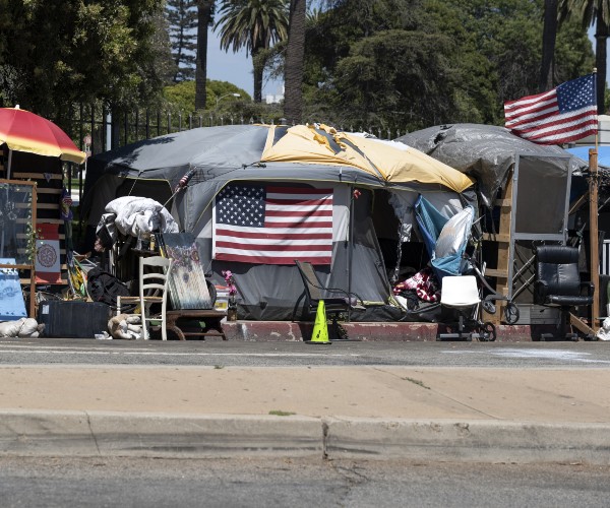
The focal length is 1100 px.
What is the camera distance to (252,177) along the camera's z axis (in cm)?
1686

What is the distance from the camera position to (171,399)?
312 inches

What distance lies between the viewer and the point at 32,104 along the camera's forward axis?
1742 cm

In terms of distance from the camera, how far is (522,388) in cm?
931

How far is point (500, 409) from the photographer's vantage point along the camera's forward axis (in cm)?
827

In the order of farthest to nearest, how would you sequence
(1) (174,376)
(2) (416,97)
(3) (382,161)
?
(2) (416,97) > (3) (382,161) > (1) (174,376)

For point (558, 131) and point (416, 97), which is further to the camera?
point (416, 97)

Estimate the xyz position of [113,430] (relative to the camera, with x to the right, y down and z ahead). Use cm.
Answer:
(-124, 114, 709)

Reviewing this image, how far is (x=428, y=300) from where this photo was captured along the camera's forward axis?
58.2 ft

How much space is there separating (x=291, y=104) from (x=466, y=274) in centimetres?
1057

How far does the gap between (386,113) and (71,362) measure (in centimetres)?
3243

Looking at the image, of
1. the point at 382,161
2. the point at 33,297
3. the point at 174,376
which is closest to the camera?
the point at 174,376

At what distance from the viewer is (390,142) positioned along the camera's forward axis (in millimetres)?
18875

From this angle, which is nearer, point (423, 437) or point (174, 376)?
point (423, 437)

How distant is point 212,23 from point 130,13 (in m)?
45.7

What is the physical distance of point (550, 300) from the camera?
56.0 feet

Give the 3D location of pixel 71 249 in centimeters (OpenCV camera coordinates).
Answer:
(-356, -7, 1678)

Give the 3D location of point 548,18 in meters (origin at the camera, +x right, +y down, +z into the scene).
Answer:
(7.31, -7.06, 32.97)

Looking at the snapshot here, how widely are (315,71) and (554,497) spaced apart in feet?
157

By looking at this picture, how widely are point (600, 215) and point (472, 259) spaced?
352 centimetres

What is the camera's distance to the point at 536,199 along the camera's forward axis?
1812cm

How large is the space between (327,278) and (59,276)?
13.7 ft

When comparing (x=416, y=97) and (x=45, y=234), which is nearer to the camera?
(x=45, y=234)
